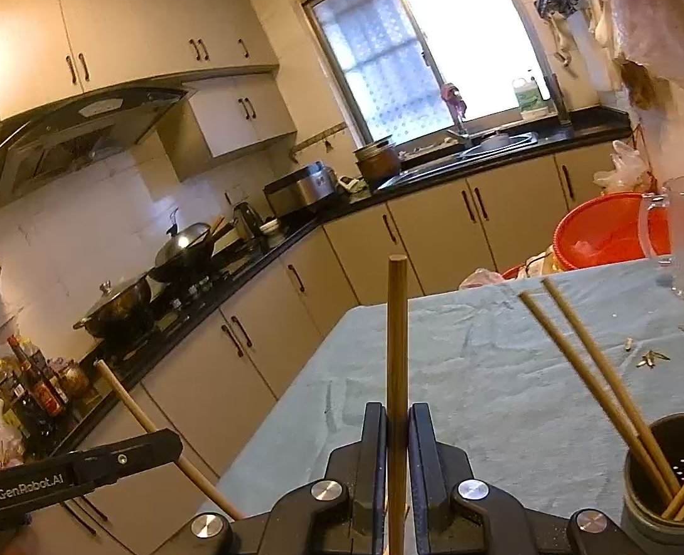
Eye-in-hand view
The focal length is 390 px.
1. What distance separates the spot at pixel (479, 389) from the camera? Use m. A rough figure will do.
0.41
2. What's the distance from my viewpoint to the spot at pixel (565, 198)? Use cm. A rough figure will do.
129
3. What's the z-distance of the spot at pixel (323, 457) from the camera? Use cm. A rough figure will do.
42
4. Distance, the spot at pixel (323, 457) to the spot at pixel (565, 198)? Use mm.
1351
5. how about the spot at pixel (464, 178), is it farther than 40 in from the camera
Yes
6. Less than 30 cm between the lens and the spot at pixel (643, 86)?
No
